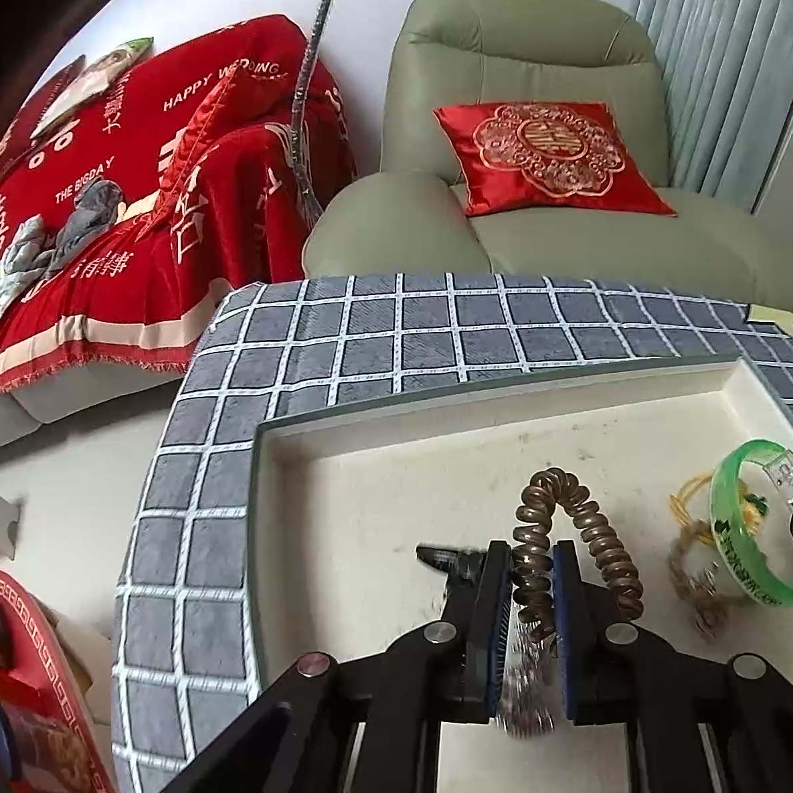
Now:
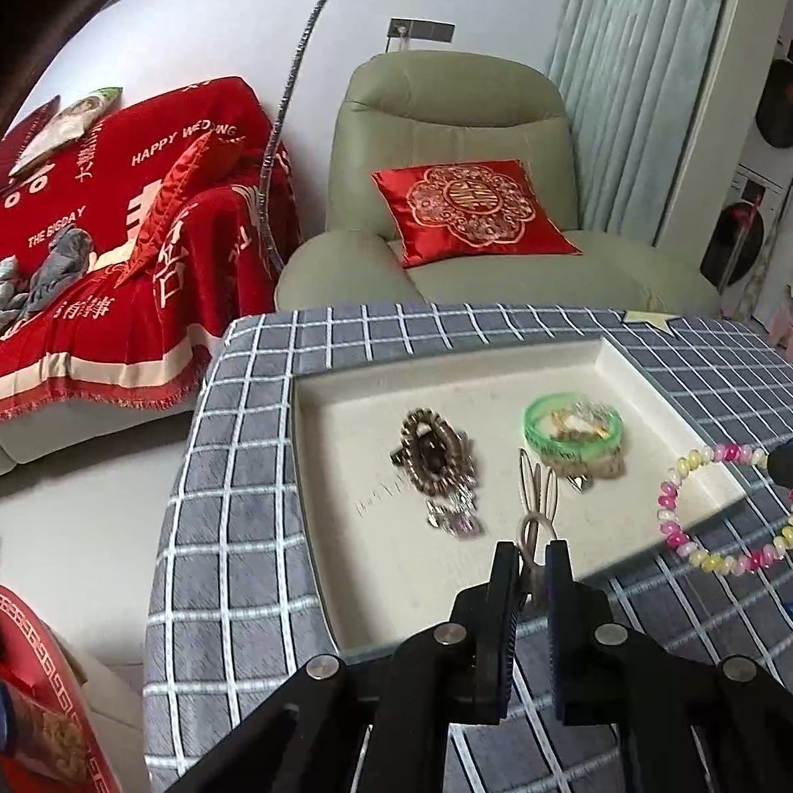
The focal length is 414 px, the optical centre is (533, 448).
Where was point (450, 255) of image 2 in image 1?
[523, 204]
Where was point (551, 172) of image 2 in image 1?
[640, 121]
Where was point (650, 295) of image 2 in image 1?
[754, 277]
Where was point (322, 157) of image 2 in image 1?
[377, 92]
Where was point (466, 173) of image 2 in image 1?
[544, 113]
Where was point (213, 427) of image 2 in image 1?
[170, 473]
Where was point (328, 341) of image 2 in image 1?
[342, 330]
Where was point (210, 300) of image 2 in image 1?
[235, 252]
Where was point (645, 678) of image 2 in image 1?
on the gripper
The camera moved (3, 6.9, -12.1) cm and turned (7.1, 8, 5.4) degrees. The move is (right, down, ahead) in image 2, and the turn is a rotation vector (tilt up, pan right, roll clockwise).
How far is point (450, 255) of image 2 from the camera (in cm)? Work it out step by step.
Match in image 1: (523, 204)
Lens distortion: too large to triangulate
Depth by eye ≈ 78.9 cm
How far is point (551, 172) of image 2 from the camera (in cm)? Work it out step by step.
Match in image 1: (640, 121)
Lens distortion: too large to triangulate
Depth by eye ≈ 109.6 cm
